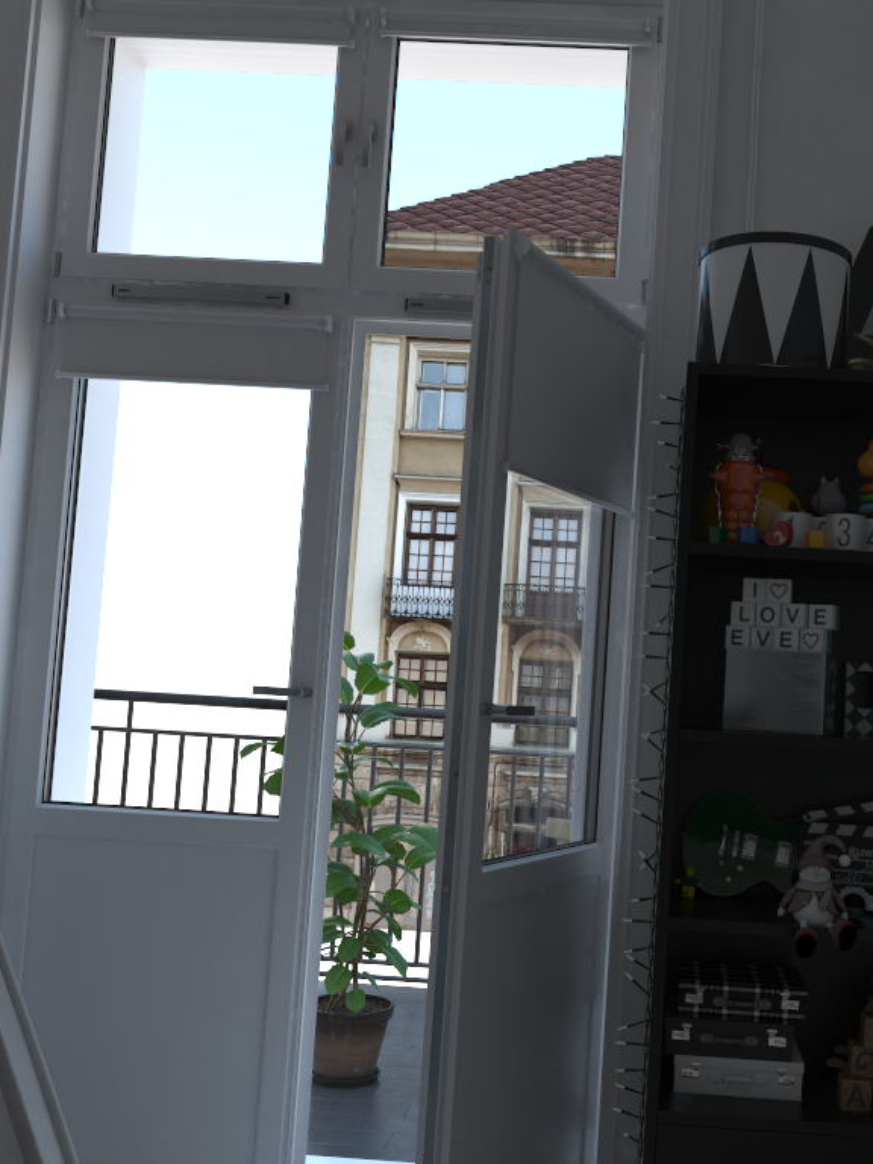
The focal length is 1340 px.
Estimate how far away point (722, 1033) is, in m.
2.290
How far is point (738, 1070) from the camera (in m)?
2.284
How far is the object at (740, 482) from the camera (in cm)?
229.8
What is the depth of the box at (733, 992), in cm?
232.6
